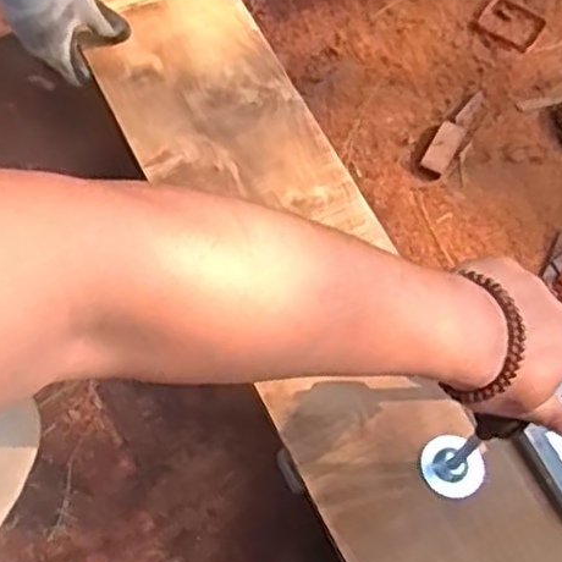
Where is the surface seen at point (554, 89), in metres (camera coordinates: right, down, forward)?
(0.323, -0.224, 0.981)

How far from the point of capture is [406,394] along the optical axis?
0.684 metres

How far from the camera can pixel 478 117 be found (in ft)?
3.099

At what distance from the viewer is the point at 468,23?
102.4cm

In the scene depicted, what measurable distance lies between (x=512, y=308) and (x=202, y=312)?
0.211 metres

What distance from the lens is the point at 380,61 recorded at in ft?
3.202

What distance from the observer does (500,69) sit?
99.1cm

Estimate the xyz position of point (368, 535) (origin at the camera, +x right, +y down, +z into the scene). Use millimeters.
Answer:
(68, 200, 625)

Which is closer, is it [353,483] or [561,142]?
[353,483]

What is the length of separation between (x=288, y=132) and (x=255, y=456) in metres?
0.312

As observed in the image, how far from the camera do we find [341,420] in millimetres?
667

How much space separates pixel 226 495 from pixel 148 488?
0.072 metres

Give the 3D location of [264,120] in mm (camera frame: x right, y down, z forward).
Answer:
(-16, -154, 799)

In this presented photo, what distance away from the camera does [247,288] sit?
305mm

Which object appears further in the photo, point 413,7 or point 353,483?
point 413,7

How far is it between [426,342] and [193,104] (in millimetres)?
492

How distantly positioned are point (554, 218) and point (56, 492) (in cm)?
59.0

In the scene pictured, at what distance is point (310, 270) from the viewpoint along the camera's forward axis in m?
0.332

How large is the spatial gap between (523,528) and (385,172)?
1.361ft

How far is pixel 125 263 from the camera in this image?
27.3 cm
